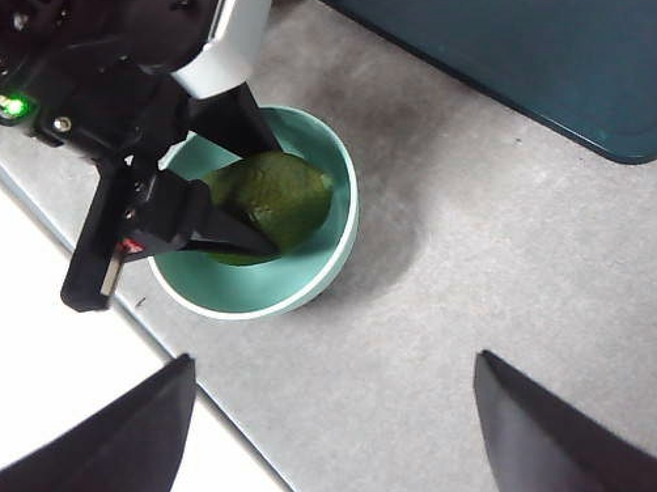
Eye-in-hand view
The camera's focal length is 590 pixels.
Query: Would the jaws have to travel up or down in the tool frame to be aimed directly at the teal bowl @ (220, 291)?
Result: Down
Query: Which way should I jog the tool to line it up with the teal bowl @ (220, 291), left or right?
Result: Left
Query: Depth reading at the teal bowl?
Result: 324 mm
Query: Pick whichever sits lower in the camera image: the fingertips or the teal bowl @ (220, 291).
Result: The fingertips
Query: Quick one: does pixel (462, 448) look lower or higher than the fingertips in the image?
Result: Lower
